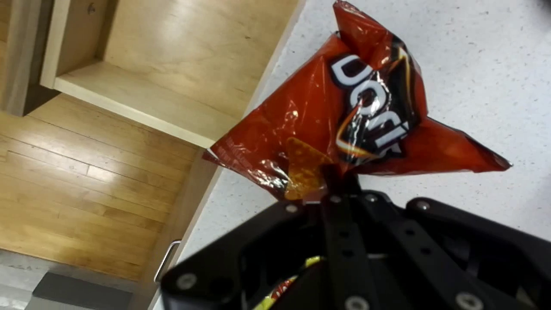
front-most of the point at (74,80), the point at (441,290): the point at (441,290)
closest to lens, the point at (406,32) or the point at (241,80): the point at (406,32)
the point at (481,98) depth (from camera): 11 inches
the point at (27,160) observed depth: 47 inches
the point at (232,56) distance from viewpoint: 15 inches
